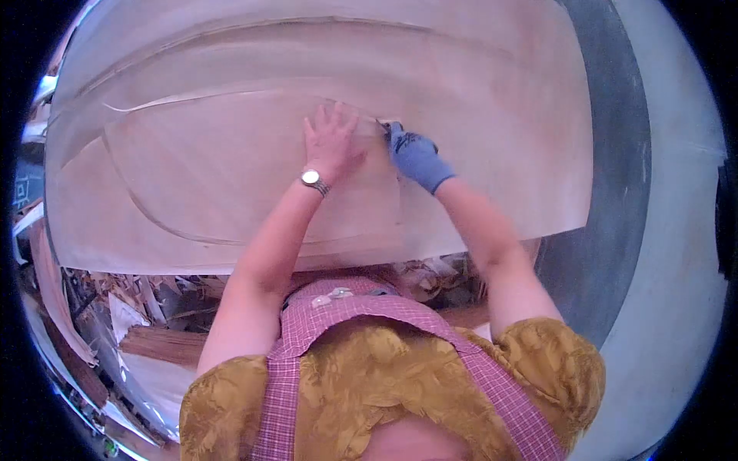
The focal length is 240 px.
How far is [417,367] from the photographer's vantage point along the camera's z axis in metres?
0.179

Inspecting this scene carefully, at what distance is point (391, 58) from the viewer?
43.9cm

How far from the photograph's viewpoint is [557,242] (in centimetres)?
158.1

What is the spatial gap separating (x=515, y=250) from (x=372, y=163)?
332 millimetres

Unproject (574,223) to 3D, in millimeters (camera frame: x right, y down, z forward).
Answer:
(944, 11, 811)

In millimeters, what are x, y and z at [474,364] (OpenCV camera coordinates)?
(103, 147, 194)

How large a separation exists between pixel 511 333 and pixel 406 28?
63.4cm

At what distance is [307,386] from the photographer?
0.512 ft

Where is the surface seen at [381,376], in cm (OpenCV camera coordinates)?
(0.7, 14.2, 18.3)

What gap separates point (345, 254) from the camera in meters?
0.564

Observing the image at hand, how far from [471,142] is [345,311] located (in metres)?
0.516

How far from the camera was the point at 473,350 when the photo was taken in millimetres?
217

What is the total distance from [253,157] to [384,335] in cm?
41.0

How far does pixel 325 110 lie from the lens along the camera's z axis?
0.419 metres

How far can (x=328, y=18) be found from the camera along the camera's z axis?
37.5 cm

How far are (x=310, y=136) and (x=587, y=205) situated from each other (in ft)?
4.150

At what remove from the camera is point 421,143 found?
425mm
